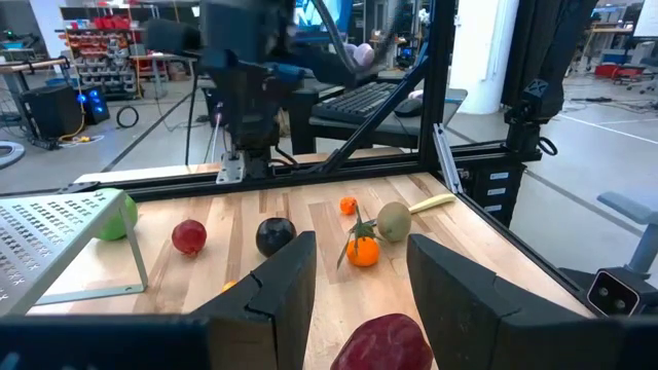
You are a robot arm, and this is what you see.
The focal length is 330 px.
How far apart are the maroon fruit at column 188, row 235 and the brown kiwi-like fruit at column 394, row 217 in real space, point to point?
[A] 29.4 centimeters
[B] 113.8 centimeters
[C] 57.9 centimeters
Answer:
A
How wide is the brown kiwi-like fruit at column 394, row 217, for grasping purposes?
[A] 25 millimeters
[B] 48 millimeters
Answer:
B
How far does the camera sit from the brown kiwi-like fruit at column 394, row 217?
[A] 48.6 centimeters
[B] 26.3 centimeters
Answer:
A
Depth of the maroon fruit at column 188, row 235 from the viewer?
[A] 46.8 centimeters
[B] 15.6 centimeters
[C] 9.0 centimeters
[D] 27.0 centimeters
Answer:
A
